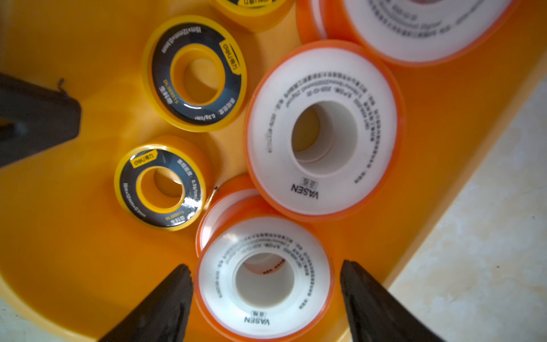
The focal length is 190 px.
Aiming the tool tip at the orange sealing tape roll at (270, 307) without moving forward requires 0 cm to the right and 2 cm down.
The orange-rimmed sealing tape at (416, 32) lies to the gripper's right.
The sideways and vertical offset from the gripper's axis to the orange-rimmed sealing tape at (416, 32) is 6 cm to the right and 10 cm up.
